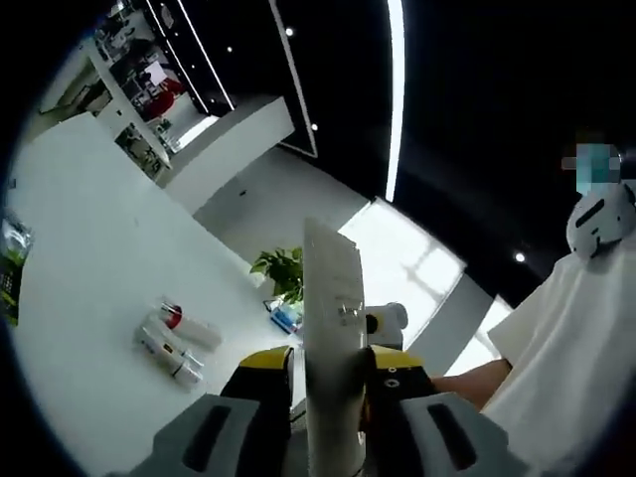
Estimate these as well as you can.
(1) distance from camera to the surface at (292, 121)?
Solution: 3.07 meters.
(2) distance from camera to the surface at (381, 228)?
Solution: 2.93 meters.
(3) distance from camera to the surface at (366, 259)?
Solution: 2.77 meters.
